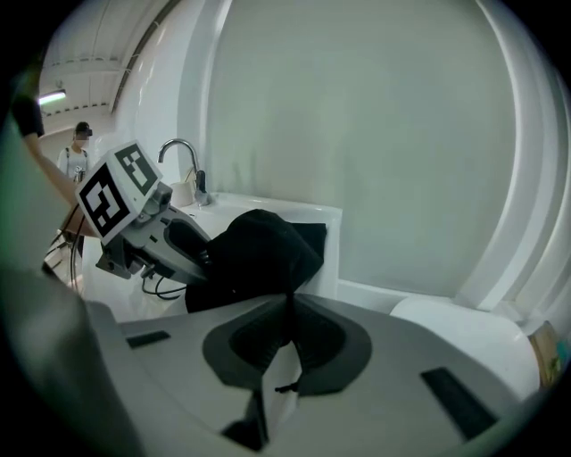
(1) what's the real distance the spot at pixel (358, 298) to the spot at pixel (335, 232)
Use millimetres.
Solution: 440 mm
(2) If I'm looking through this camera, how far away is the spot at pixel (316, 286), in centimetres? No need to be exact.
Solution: 18 cm
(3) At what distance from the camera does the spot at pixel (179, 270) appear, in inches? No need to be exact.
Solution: 5 in
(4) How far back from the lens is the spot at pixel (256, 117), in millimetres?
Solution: 475 mm
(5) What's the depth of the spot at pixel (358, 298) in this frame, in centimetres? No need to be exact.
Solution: 54 cm
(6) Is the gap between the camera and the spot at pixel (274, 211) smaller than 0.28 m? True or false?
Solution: False
